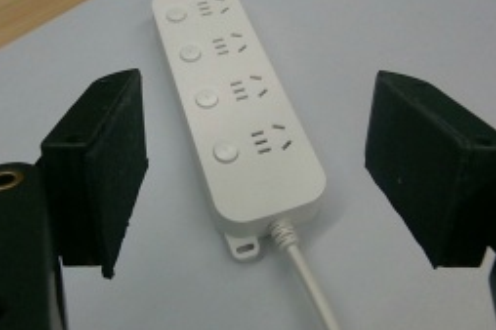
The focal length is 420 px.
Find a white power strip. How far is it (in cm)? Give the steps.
Pixel: (237, 112)
Edges: (187, 127), (278, 82)
Apparent span = √((278 - 187)² + (127 - 82)²) = 102 px
Actual span ≈ 6.9 cm
Depth = focal length × actual span / apparent span = 420 × 6.9 / 102 = 28.4 cm
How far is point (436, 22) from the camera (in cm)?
35.5
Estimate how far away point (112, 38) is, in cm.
36.0
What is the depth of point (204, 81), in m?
0.289
